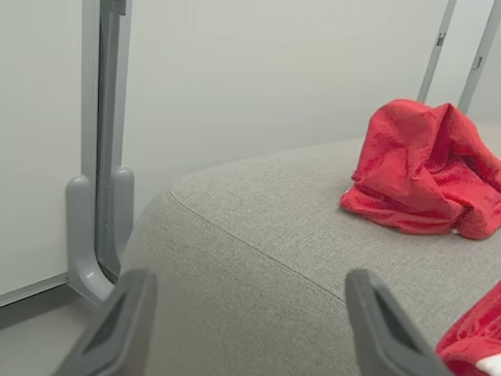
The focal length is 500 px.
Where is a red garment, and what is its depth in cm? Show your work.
Location: (435, 188)
Edge pixels: (422, 233), (466, 117)
Size in the image = √((466 - 422)² + (233 - 117)²) = 124 px
True size ≈ 11.0 cm
Distance from the camera = focal length · true size / size in the image = 500 · 11.0 / 124 = 44.4 cm
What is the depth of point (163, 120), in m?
0.82
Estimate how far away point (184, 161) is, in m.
0.90
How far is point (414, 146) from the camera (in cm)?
44.7
